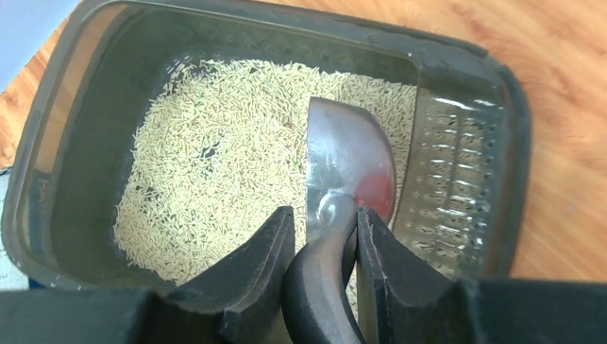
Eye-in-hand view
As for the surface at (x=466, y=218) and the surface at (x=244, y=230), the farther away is the surface at (x=244, y=230).
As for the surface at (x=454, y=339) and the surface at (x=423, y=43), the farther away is the surface at (x=423, y=43).
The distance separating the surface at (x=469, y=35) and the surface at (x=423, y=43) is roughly 10.2 centimetres.
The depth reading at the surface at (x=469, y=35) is 33.1 centimetres.
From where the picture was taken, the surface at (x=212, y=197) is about 37.0 centimetres away.
